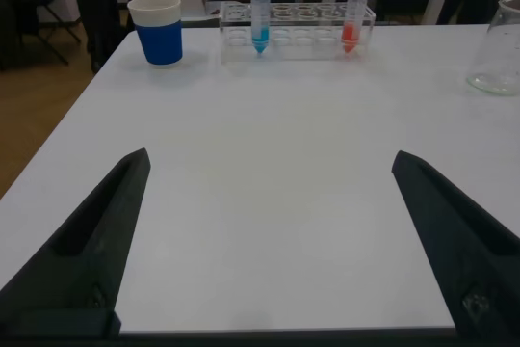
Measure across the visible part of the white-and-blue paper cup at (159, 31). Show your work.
True size: about 6.4 cm
Edge pixels: (138, 33), (181, 31)
Apparent size = sqrt((181 - 138)^2 + (33 - 31)^2) = 43 px
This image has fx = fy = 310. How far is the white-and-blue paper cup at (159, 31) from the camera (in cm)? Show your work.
Distance = focal length * true size / apparent size = 310 * 6.4 / 43 = 46.1 cm
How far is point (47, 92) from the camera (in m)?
1.911
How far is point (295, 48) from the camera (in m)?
0.521
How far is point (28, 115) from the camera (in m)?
1.730
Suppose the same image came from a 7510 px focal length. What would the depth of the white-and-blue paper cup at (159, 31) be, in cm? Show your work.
Distance = focal length * true size / apparent size = 7510 * 6.4 / 43 = 1117.8 cm
